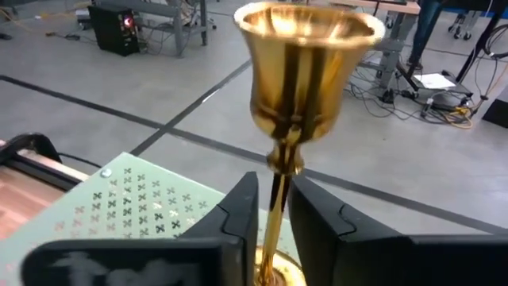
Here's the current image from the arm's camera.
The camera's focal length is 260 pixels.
<question>Which way, up or down in its own camera frame, should the end effector shift to point directly at the candlestick seen at (x=305, y=71)? Tell me briefly.</question>
<answer>Camera frame says up.</answer>
<question>Report the depth value at the candlestick seen at (x=305, y=71). Give it in cm. Roughly is fine. Tell me briefly.</question>
<answer>Looks like 6 centimeters.</answer>
